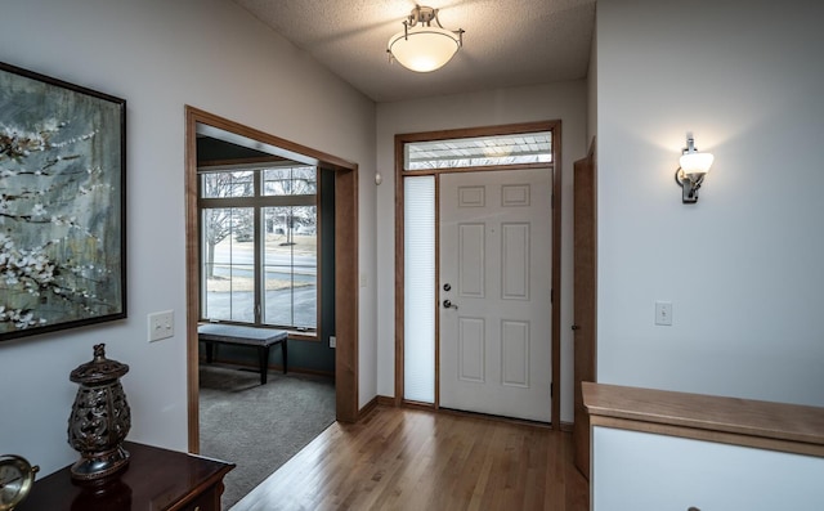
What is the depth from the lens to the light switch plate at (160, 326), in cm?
180.3
